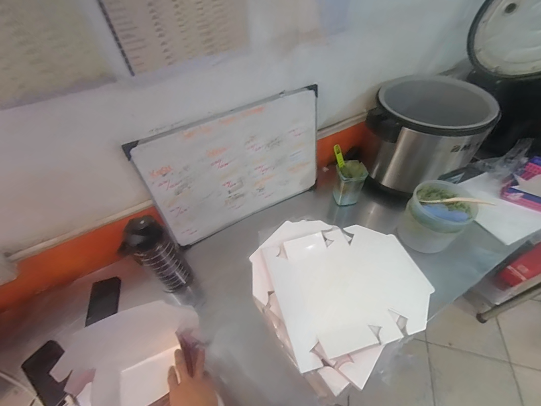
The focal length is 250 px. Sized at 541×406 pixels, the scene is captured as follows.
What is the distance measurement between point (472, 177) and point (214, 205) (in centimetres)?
105.6

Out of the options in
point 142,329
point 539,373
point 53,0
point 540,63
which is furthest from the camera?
point 539,373

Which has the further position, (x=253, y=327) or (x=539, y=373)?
(x=539, y=373)

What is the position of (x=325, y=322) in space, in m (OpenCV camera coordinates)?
(0.122, 0.265, 0.553)

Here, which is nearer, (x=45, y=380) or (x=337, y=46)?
(x=45, y=380)

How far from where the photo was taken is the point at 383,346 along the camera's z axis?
1.654ft

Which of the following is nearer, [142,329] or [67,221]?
[142,329]

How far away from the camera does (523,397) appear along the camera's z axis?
3.955 ft

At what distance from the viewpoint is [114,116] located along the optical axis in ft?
1.916

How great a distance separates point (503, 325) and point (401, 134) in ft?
4.604

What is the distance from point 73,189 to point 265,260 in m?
0.489

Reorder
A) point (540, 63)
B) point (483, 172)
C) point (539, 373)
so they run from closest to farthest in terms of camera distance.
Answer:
point (540, 63) < point (483, 172) < point (539, 373)

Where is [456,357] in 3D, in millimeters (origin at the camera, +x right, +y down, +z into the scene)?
(1019, 846, 1367)

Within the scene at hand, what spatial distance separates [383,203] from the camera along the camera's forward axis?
3.764ft

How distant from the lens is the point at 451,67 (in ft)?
3.320

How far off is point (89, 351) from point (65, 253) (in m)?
0.330

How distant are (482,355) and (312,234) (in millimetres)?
1421

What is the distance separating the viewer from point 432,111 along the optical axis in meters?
0.926

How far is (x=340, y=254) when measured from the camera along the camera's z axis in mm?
650

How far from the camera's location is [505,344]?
53.42 inches

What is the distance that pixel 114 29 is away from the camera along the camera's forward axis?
0.474 meters

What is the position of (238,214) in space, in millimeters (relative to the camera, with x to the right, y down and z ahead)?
(-115, 42, 913)

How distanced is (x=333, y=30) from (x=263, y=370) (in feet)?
3.113
